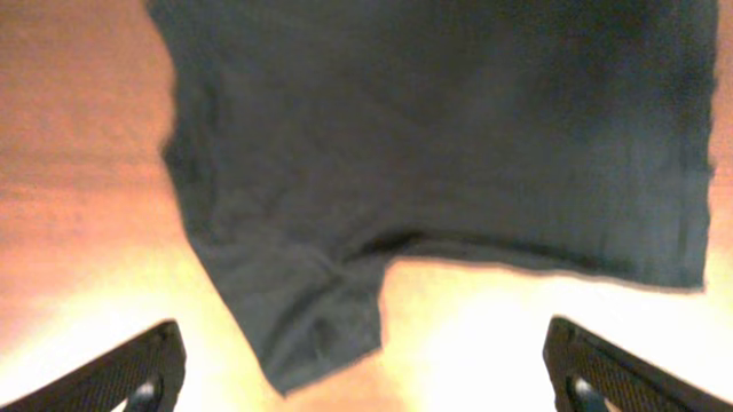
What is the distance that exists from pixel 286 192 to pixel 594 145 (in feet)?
1.04

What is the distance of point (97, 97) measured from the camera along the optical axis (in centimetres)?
34.0

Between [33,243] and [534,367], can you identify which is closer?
[33,243]

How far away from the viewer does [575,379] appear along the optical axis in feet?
0.27

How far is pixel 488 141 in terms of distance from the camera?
1.228ft

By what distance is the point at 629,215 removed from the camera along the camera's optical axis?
1.281ft

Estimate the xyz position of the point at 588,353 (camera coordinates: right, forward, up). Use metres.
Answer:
(0.046, 0.077, -0.031)

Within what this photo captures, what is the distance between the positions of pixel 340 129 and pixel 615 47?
0.971 ft

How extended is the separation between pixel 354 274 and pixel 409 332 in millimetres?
84

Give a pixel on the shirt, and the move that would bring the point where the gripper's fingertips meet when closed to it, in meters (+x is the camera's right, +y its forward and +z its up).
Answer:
(435, 136), offset (0.069, 0.275, 0.103)

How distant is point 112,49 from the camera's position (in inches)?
13.32

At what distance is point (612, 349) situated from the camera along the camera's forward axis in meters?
0.07

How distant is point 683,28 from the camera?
1.258ft

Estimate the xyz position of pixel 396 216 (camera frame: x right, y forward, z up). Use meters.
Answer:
(0.029, 0.370, -0.010)

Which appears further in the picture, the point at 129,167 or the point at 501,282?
the point at 501,282

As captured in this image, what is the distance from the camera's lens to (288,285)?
365mm

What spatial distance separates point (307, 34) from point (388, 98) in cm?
9.8
